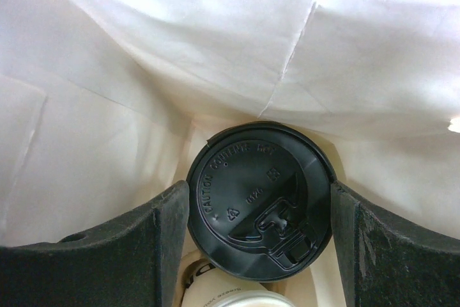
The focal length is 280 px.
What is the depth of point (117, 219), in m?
0.093
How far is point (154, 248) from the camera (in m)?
0.096
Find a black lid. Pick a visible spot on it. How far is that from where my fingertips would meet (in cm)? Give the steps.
Where the fingertips would meet: pixel (259, 186), depth ≈ 15.0 cm
Black lid: pixel (262, 176), depth ≈ 14.9 cm
Ahead = object depth - fingertip depth = 14.9 - 15.0 = -0.1 cm
Right of the fingertips ≈ 0.1 cm
Down from the fingertips ≈ -0.6 cm
Straight-line distance = √(ahead² + right² + down²) = √((-0.1)² + 0.1² + (-0.6)²) = 0.6 cm
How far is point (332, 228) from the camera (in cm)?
14.1
